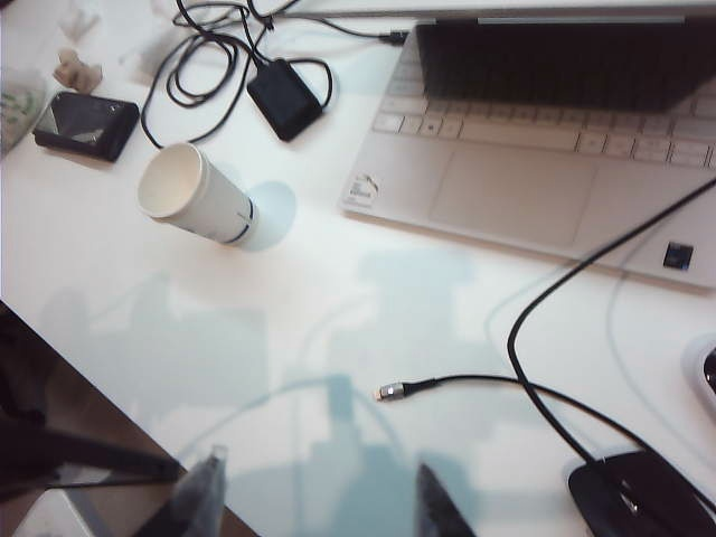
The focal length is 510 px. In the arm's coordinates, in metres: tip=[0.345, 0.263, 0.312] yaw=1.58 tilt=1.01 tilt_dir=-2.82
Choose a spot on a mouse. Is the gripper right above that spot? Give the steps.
Mouse: pixel (610, 515)
Spot straight below the gripper: (549, 477)
Error right in the picture: about 0.034 m
Error up in the picture: about -0.018 m
Picture right, in the arm's axes = (cos(yaw), sin(yaw)) = (cos(1.58), sin(1.58)) = (-0.009, 1.000)
Picture up, in the arm's axes = (-sin(yaw), cos(yaw)) = (-1.000, -0.009)
Move = error right * picture right + error up * picture up = 0.034 * (-0.009, 1.000) + (-0.018) * (-1.000, -0.009) = (0.018, 0.034) m
New position = tip + move = (0.345, 0.263) + (0.018, 0.034) = (0.363, 0.297) m
Distance to move = sqrt(0.018^2 + 0.034^2) = 0.038 m
Lined up (within 0.02 m)? 0.038 >= 0.02, so no
